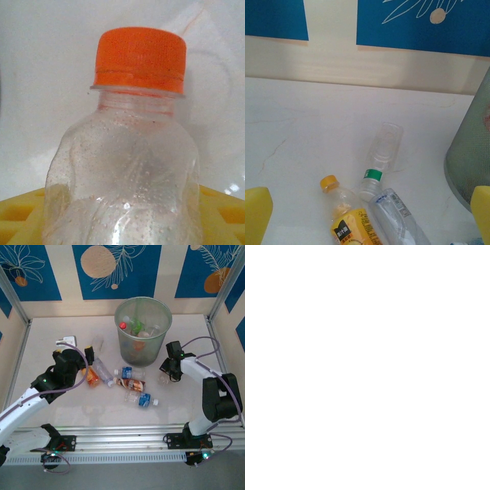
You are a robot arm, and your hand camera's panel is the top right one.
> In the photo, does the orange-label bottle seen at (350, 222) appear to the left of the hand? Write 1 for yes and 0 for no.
1
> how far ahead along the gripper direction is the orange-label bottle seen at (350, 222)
About 12.9 centimetres, forward only.
